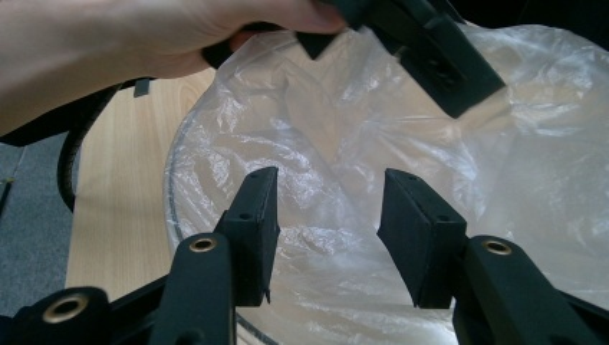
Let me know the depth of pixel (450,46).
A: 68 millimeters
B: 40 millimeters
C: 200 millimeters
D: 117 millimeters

D

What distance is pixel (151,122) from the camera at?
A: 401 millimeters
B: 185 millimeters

A

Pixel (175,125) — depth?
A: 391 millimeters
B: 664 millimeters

A

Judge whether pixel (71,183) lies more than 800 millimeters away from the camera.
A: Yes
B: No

B

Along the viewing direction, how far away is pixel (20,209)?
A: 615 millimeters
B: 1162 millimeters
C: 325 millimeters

B

